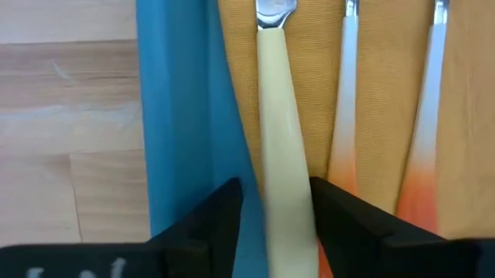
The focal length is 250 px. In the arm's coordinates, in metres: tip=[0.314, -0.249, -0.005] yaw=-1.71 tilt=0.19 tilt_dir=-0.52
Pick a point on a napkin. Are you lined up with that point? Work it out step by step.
Napkin: pixel (378, 92)
Where the gripper would land: (272, 185)
Offset right in the image ≈ 0.038 m
Offset up in the image ≈ 0.039 m
Image right, in the arm's axes = (cos(yaw), sin(yaw)) = (cos(-1.71), sin(-1.71)) = (-0.139, -0.990)
Image up, in the arm's axes = (-sin(yaw), cos(yaw)) = (0.990, -0.139)
Move = offset right × image right + offset up × image up = 0.038 × (-0.139, -0.990) + 0.039 × (0.990, -0.139) = (0.033, -0.043) m
Target = tip + move = (0.314, -0.249) + (0.033, -0.043) = (0.347, -0.292) m
Length of the move = √(0.033² + (-0.043)²) = 0.054 m
Lined up (within 0.02 m)? 0.054 ≥ 0.02, so no
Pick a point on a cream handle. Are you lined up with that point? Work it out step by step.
Cream handle: pixel (288, 224)
Where the gripper would land: (272, 185)
Offset right in the image ≈ 0.002 m
Offset up in the image ≈ -0.007 m
Image right, in the arm's axes = (cos(yaw), sin(yaw)) = (cos(-1.71), sin(-1.71)) = (-0.139, -0.990)
Image up, in the arm's axes = (-sin(yaw), cos(yaw)) = (0.990, -0.139)
Move = offset right × image right + offset up × image up = 0.002 × (-0.139, -0.990) + (-0.007) × (0.990, -0.139) = (-0.007, -0.001) m
Target = tip + move = (0.314, -0.249) + (-0.007, -0.001) = (0.307, -0.250) m
Length of the move = √((-0.007)² + (-0.001)²) = 0.007 m
Lined up (within 0.02 m)? 0.007 < 0.02, so yes
